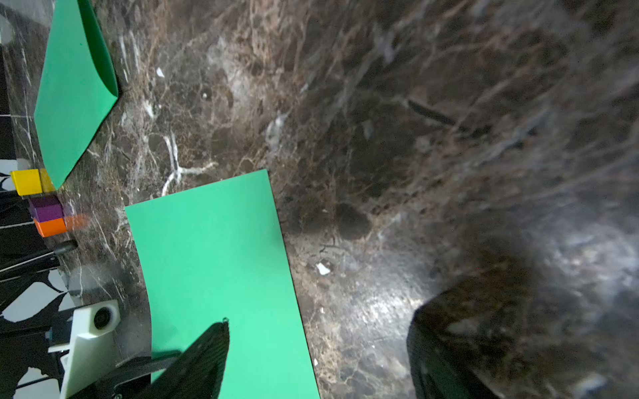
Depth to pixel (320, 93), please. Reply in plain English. Looking through the camera, pixel (320, 93) is about 9.5 centimetres away.
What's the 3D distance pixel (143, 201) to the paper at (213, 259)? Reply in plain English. The segment joining pixel (143, 201) and the paper at (213, 259) has a length of 10.3 centimetres.
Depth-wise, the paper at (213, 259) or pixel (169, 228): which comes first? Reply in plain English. Between the paper at (213, 259) and pixel (169, 228), the one more in the foreground is the paper at (213, 259).
